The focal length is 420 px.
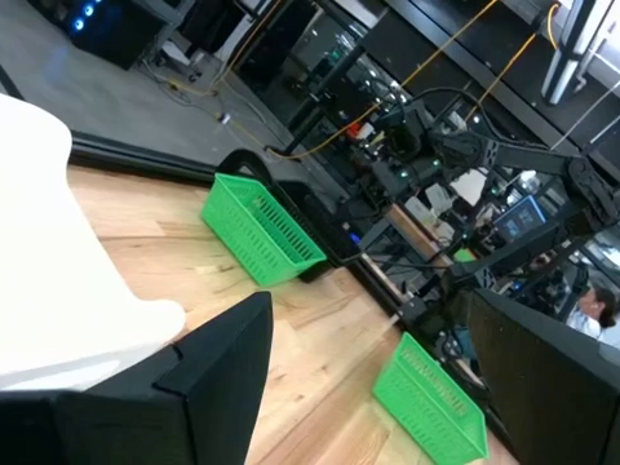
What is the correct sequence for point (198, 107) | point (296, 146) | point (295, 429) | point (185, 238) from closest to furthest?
point (295, 429)
point (185, 238)
point (198, 107)
point (296, 146)

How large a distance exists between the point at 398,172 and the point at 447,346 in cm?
35.4

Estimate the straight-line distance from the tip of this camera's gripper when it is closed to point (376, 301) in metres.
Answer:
0.698

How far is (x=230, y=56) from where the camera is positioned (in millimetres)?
4374

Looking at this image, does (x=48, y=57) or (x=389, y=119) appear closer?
(x=389, y=119)

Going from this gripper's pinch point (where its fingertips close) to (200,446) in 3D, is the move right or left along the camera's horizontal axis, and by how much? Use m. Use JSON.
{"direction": "left", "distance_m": 0.033}

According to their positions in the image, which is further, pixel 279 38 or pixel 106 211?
pixel 279 38

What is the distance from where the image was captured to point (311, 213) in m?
0.715

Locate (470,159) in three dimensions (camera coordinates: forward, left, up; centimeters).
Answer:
(66.7, -26.2, 11.9)

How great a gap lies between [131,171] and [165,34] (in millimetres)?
3284

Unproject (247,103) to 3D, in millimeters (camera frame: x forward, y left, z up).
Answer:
(4641, 680, 1409)

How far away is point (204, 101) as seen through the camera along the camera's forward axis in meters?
3.961

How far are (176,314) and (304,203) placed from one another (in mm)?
493

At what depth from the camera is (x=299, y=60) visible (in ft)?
14.039

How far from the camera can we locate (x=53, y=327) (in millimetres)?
275

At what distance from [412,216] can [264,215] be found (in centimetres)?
176.3

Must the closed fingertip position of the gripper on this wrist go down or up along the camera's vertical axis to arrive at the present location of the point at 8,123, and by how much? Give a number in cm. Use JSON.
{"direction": "up", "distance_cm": 9.2}

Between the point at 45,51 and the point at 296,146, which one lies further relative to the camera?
the point at 296,146

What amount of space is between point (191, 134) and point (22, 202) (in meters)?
3.154

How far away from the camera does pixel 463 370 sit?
0.764 m

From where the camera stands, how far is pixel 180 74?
389.9cm

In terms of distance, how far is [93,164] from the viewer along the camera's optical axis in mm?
436

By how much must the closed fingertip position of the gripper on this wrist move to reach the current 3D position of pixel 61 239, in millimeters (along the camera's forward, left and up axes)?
(187, 187, 15)

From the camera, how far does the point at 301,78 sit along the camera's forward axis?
4.295m

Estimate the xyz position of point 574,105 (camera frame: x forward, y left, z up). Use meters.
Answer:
(3.911, -2.568, 1.237)

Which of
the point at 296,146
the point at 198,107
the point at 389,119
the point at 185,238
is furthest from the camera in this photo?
the point at 296,146

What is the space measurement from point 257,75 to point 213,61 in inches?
17.77
